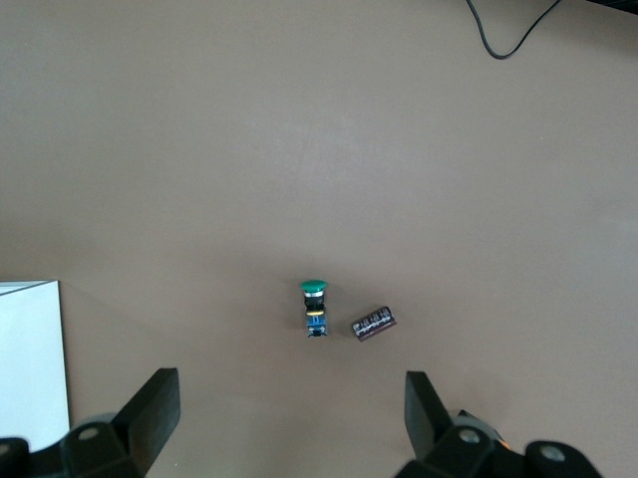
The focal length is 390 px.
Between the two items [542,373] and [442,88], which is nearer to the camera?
[442,88]

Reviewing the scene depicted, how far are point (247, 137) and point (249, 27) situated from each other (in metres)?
0.157

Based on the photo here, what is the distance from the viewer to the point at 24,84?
56.6 cm

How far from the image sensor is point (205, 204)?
0.579 meters

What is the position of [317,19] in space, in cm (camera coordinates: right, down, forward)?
(-0.6, -31.8, 54.9)

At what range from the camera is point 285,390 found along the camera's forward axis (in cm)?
60.7

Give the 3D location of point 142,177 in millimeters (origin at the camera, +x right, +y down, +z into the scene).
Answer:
(-270, -94, 577)

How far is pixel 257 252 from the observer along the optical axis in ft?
1.921

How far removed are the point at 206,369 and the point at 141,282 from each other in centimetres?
17.1

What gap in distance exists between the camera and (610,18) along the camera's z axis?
542 mm

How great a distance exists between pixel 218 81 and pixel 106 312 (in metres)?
0.395

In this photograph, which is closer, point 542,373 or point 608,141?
point 608,141

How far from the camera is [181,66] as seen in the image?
559 millimetres

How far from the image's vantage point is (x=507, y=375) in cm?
59.8

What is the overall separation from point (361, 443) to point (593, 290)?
431 mm

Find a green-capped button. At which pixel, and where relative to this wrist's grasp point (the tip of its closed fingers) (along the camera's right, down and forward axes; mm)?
[314,308], offset (1, 38, 395)

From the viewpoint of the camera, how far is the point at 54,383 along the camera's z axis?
57.7cm
